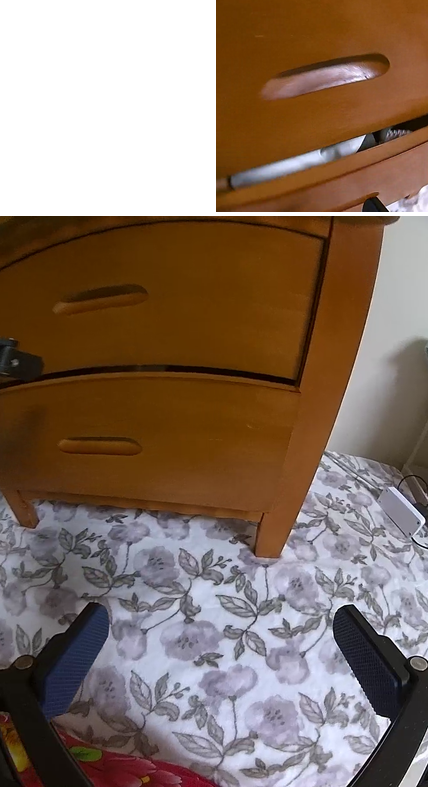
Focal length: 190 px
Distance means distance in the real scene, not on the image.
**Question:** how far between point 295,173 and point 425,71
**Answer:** 15.5 cm.

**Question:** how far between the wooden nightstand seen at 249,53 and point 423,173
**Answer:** 27.2 cm.

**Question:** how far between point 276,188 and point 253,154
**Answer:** 3.4 cm.

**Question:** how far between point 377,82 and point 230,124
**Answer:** 11.7 cm.

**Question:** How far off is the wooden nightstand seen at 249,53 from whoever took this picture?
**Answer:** 10.1 cm.

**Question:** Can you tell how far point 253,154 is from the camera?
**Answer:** 14.7 cm.

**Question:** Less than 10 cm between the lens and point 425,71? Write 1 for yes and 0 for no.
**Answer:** 0

